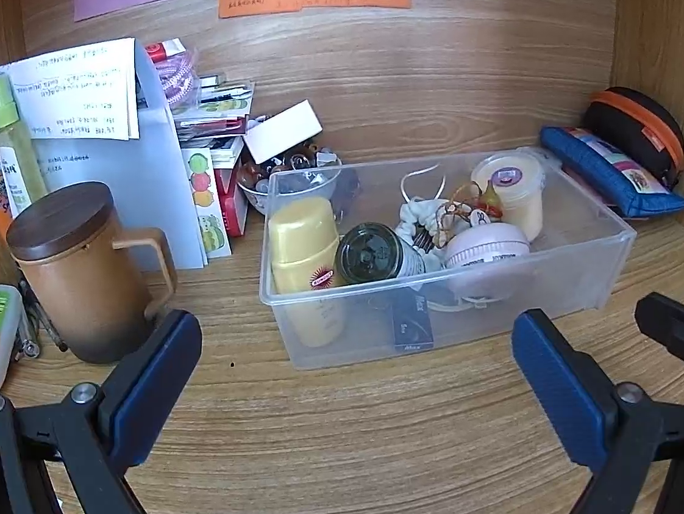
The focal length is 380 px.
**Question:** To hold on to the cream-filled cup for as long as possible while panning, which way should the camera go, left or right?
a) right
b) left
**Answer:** a)

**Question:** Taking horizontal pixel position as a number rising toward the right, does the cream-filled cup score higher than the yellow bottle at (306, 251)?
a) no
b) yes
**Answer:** b)

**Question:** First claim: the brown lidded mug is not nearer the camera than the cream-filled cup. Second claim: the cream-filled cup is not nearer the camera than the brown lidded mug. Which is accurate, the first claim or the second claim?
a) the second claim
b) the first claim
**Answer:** a)

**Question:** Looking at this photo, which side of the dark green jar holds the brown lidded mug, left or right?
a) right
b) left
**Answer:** b)

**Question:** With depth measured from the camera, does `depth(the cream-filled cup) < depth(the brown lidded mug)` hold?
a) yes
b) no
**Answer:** b)

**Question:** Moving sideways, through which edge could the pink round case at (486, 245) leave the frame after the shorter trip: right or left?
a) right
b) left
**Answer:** a)

